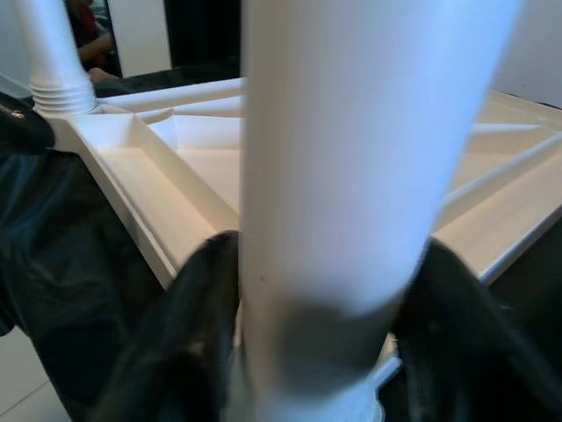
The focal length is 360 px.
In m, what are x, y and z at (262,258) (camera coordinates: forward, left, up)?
(0.065, 0.003, -0.009)

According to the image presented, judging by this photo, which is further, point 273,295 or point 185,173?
point 185,173

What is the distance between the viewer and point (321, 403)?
0.08 metres

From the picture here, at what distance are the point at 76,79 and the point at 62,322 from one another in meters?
0.21

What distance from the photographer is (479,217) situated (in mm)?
247

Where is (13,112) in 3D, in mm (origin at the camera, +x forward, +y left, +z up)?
(133, 100, 35)

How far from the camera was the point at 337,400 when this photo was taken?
0.08 metres

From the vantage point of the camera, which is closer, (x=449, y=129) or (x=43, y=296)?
(x=449, y=129)

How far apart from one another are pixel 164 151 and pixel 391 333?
8.88 inches

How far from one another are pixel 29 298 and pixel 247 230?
6.70 inches

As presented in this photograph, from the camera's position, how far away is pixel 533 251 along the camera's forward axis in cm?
22.6

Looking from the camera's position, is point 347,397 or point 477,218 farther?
point 477,218

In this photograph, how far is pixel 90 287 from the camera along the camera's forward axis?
0.19 m

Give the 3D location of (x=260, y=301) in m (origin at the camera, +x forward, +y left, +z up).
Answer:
(0.069, 0.004, -0.019)

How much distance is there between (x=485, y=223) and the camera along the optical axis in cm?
24.1

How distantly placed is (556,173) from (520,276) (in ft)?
0.46

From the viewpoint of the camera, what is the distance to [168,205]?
8.92 inches

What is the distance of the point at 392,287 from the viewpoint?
63 mm

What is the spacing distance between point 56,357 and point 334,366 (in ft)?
0.46

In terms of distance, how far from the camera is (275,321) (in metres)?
0.07

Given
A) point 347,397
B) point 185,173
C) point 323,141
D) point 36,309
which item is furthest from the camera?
point 185,173

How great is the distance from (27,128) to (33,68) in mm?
205

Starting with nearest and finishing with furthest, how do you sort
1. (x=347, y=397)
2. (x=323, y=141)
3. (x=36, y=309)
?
(x=323, y=141)
(x=347, y=397)
(x=36, y=309)
